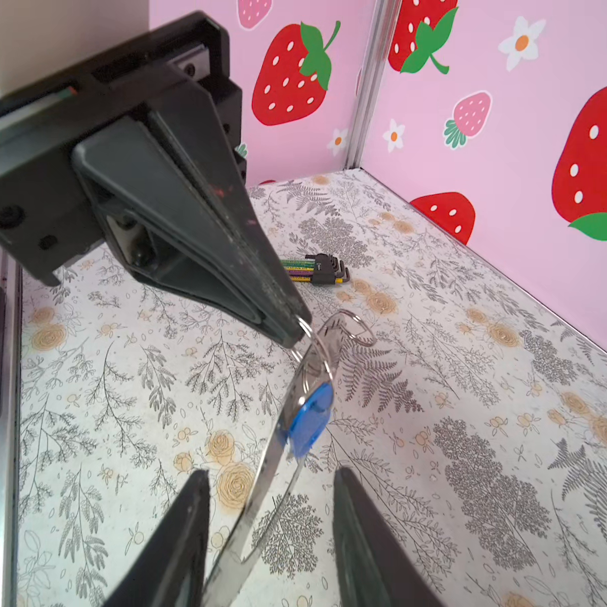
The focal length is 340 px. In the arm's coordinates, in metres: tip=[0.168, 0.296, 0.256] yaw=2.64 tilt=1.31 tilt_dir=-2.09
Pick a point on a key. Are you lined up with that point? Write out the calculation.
Key: pixel (309, 415)
Going straight down, the gripper lands: below the picture
Error right in the picture ≈ 0.014 m
Error up in the picture ≈ 0.024 m
Picture right, in the arm's axes = (cos(yaw), sin(yaw)) = (cos(2.64), sin(2.64)) = (-0.877, 0.481)
Picture up, in the arm's axes = (-sin(yaw), cos(yaw)) = (-0.481, -0.877)
Move = error right · picture right + error up · picture up = 0.014 · (-0.877, 0.481) + 0.024 · (-0.481, -0.877) = (-0.024, -0.014) m
Goal = tip + move = (0.168, 0.296) + (-0.024, -0.014) = (0.144, 0.282) m
Distance to move = √((-0.024)² + (-0.014)²) = 0.028 m
Lined up (within 0.02 m)? 0.028 ≥ 0.02, so no
